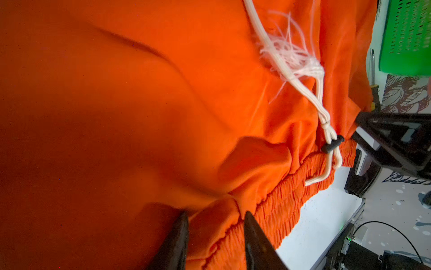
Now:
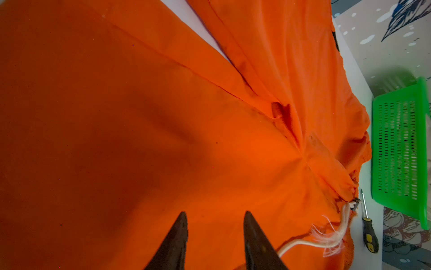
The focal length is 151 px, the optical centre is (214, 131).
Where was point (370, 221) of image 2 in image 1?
[376, 86]
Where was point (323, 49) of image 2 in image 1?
out of view
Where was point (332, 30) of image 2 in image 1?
out of view
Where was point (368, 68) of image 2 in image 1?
out of view
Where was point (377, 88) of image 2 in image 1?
out of view
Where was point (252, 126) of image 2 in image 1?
out of view
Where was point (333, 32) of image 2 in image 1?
out of view
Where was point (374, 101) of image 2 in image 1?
out of view
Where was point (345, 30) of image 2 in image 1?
out of view
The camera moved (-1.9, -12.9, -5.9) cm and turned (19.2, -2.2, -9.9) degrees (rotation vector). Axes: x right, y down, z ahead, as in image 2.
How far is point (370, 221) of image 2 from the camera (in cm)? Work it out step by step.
In image 1: (376, 86)
Lens distortion: small, but non-square pixels can throw off triangulation
Estimated depth ≈ 38.8 cm
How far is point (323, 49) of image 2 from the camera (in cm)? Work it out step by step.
In image 1: out of view, so can't triangulate
Estimated depth ≈ 27.1 cm
